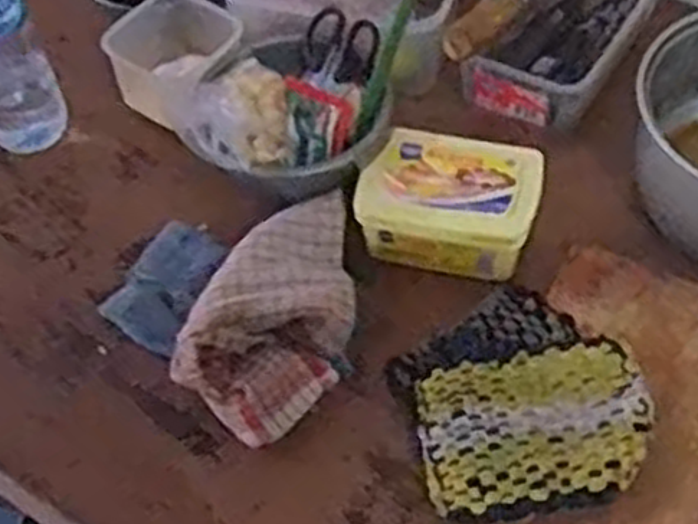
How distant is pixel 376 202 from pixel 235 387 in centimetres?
17.0

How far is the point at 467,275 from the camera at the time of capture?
0.775 meters

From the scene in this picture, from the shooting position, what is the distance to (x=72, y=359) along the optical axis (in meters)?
0.768

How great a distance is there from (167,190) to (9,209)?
0.124 meters

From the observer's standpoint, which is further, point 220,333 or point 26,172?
point 26,172

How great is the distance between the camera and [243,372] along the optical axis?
68.3cm

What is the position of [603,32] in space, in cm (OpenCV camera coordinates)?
(22.7, -20.5, 90.0)

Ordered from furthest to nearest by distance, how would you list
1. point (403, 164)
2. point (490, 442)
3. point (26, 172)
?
point (26, 172) → point (403, 164) → point (490, 442)

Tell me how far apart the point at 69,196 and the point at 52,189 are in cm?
1.7

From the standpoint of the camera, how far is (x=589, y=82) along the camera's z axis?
821 mm

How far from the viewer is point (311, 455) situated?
0.711 m

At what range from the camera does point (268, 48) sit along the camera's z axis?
86.0cm

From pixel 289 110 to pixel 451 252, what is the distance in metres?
0.164

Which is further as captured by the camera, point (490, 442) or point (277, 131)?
point (277, 131)

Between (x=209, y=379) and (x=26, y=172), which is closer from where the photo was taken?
(x=209, y=379)

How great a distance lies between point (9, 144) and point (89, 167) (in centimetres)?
6.9

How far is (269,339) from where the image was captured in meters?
0.689

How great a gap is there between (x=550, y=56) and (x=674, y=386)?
329 millimetres

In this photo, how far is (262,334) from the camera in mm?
687

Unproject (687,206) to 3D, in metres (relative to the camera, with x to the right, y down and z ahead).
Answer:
(0.253, -0.042, 0.753)

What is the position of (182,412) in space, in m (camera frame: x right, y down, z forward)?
(-0.115, 0.105, 0.725)

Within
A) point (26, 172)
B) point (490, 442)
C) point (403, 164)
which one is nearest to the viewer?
point (490, 442)

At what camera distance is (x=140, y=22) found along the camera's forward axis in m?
0.887
